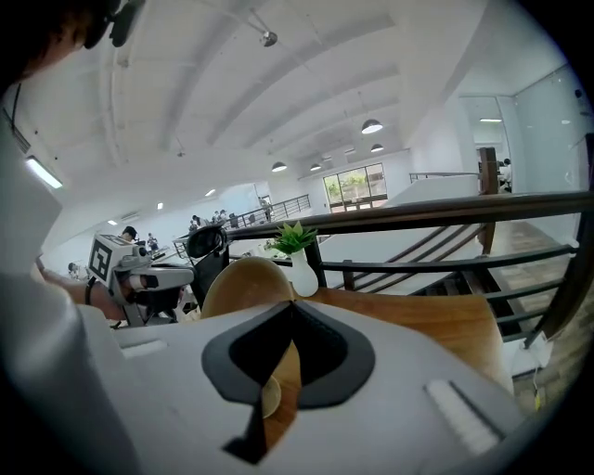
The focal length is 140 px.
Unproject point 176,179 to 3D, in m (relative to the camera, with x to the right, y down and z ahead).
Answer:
(-3.543, -1.621, 3.409)

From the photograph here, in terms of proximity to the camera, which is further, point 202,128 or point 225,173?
point 225,173

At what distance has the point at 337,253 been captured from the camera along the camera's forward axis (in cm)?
222.9

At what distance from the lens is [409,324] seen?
0.929 ft

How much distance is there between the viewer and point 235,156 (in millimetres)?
4639

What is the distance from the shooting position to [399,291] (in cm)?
166.8

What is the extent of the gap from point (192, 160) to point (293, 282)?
506.9cm

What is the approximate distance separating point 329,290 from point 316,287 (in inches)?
2.32

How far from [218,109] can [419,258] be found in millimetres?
4913

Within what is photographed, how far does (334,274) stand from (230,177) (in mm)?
4715

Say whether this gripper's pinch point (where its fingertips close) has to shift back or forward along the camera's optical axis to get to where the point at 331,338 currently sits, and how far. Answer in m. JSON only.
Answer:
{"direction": "back", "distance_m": 0.042}

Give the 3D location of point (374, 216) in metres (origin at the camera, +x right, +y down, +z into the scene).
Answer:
(0.270, -0.054, 0.428)

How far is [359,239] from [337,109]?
160.84 inches

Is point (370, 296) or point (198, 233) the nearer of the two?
point (370, 296)

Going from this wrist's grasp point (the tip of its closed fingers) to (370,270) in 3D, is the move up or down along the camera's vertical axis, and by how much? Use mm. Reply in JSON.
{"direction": "down", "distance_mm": 97}

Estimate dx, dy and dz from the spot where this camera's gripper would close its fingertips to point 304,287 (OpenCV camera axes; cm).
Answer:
(5.3, 16.1, 42.2)

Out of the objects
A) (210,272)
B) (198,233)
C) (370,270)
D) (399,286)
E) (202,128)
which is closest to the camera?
(370,270)

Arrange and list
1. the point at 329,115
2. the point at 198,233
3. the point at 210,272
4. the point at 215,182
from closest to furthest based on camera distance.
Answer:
the point at 198,233
the point at 210,272
the point at 329,115
the point at 215,182

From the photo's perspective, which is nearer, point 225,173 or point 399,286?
point 399,286

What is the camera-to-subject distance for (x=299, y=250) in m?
0.492

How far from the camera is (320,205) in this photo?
23.334ft

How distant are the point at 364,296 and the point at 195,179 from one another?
5172 millimetres

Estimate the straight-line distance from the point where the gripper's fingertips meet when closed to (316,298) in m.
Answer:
0.471

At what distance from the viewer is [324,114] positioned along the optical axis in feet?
11.659

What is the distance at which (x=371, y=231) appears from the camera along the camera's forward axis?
45.4cm

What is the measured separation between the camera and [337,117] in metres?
3.705

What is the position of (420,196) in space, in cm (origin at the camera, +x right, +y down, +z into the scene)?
(152.3, -43.6, 130.9)
